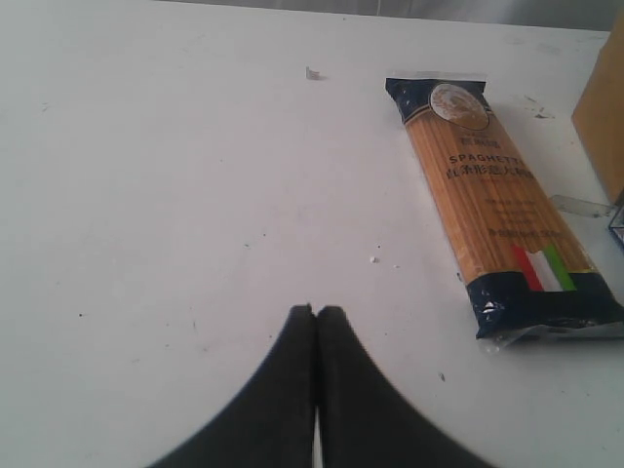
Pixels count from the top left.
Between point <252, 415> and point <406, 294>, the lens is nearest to point <252, 415>.
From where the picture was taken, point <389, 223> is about 39 cm away.
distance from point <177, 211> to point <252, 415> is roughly 32 cm
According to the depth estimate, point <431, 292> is 34 cm from the camera.
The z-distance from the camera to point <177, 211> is 38 cm.
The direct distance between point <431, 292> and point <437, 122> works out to 17 cm.
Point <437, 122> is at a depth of 43 cm.
